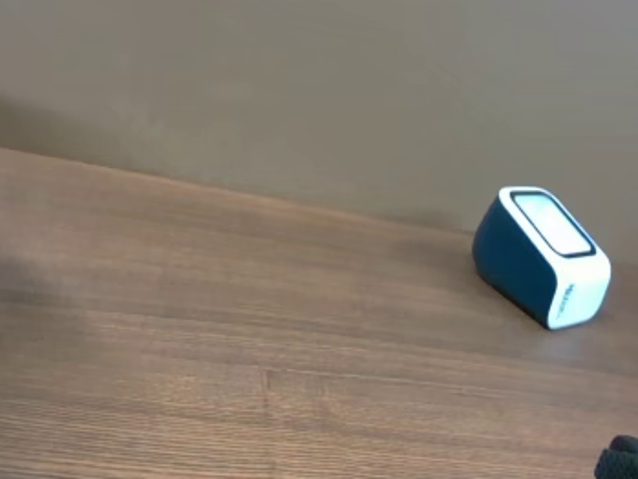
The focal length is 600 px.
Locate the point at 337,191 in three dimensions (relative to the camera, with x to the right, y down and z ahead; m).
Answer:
(0.019, -0.052, 0.649)

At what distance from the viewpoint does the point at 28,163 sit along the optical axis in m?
0.549

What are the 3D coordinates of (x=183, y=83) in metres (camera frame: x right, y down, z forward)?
(-0.130, -0.150, 0.570)

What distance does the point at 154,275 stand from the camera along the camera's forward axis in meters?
0.448

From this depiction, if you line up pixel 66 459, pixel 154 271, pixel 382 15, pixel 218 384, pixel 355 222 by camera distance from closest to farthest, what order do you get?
pixel 66 459
pixel 218 384
pixel 154 271
pixel 382 15
pixel 355 222

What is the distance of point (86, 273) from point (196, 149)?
217 mm

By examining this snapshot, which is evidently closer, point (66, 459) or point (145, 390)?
point (66, 459)

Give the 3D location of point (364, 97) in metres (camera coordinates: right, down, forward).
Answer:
(0.045, -0.141, 0.602)

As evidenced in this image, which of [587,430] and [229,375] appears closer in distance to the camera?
[229,375]

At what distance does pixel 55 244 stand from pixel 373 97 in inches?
13.14

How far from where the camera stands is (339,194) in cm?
65.0

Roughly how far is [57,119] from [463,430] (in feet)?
1.517

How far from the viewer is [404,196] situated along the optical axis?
663mm

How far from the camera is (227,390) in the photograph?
359 mm

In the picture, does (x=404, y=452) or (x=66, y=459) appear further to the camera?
(x=404, y=452)

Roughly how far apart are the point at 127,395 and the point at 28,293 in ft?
0.375

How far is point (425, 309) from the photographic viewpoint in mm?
512

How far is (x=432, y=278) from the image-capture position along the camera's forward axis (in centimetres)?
56.8

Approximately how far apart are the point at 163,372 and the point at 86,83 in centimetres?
32.8

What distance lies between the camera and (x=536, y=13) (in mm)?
583

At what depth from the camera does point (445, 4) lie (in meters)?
0.567

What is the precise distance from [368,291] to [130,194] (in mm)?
240

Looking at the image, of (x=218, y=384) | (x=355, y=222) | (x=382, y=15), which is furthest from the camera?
(x=355, y=222)
